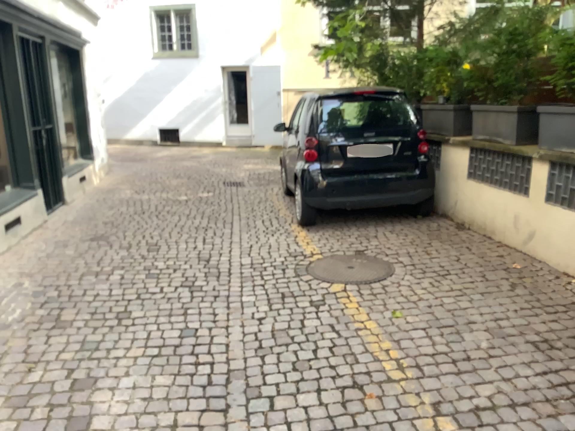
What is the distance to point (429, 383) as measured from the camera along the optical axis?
7.58 feet

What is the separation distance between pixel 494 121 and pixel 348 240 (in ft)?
5.98

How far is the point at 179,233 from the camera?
195 inches

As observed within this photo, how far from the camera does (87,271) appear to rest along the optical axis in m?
3.83

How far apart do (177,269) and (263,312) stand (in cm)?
109

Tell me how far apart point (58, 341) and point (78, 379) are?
1.54 ft

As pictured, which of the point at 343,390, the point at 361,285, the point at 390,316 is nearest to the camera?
the point at 343,390

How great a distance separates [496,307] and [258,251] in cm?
212

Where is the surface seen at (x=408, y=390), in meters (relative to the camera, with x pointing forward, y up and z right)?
(2.26, -0.84, 0.61)

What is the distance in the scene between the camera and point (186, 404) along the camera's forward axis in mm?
2209

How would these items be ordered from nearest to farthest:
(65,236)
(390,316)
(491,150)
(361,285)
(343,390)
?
(343,390) < (390,316) < (361,285) < (491,150) < (65,236)

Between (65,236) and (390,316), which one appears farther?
(65,236)

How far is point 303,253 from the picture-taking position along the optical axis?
431cm

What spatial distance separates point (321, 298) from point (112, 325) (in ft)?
4.61

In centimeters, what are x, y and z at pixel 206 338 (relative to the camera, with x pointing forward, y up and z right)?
(282, -74, -46)

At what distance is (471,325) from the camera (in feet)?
9.38

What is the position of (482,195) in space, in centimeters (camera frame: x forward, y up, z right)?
(468, 20, 200)

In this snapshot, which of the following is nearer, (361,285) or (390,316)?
(390,316)

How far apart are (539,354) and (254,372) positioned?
5.00 feet

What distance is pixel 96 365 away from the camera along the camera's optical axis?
8.21 feet

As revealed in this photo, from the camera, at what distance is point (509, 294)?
128 inches

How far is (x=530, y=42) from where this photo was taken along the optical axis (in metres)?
4.25

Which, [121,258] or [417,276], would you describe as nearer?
[417,276]
